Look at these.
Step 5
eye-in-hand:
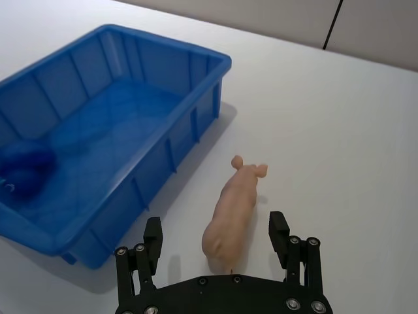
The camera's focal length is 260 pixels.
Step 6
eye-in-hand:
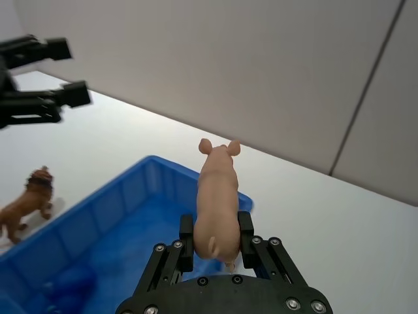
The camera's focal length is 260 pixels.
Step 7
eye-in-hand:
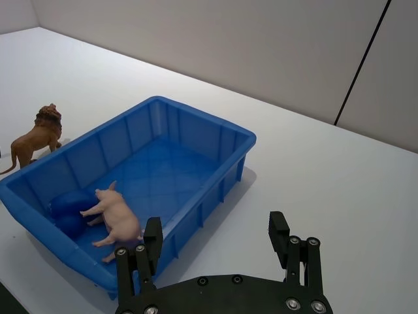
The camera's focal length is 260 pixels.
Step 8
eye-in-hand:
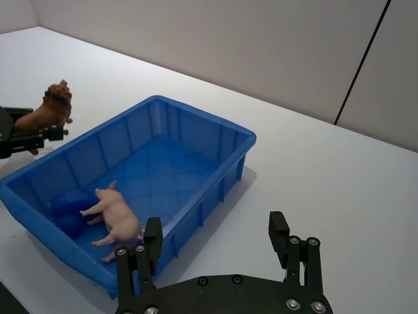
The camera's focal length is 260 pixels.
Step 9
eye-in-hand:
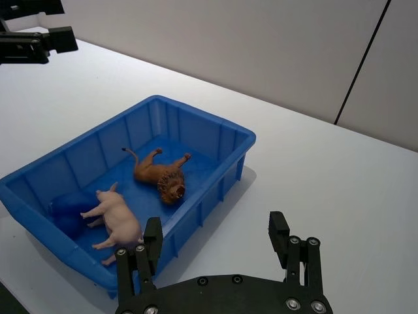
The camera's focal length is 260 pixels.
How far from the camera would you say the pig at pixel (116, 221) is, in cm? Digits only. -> 27.0
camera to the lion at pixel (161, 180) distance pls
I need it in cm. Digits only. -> 31.6
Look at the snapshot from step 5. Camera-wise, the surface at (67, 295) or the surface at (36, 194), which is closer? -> surface at (67, 295)
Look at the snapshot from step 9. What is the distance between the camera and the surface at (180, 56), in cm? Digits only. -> 61.8
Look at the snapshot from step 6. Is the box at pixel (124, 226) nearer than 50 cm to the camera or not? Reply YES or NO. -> YES
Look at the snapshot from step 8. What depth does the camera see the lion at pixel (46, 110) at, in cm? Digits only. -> 33.7
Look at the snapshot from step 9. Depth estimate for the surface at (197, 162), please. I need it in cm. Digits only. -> 39.0
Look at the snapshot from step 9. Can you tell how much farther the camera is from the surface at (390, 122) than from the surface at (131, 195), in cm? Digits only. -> 10.6
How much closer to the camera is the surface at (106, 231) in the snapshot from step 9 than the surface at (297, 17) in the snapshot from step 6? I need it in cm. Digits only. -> 10.8
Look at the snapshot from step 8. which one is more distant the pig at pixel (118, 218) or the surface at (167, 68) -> surface at (167, 68)
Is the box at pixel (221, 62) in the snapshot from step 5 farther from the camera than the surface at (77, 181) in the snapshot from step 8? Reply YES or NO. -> NO
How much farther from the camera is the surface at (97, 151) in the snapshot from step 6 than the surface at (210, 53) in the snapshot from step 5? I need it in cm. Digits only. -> 24.1
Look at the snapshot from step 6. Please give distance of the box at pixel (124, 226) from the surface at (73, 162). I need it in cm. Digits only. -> 20.4
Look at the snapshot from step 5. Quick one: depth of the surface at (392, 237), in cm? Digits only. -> 22.0
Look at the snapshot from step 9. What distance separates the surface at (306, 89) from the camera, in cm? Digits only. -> 49.4
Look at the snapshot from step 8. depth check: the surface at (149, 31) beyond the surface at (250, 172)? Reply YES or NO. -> YES
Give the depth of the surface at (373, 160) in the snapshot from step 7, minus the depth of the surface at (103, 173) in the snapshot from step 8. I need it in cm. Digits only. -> 5.9
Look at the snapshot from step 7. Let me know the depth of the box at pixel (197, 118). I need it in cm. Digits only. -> 36.9
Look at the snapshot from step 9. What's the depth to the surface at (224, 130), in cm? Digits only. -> 35.2
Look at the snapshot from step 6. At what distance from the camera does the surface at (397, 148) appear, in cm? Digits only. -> 41.5
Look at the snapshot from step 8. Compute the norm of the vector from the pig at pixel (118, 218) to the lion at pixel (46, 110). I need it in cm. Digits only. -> 18.3
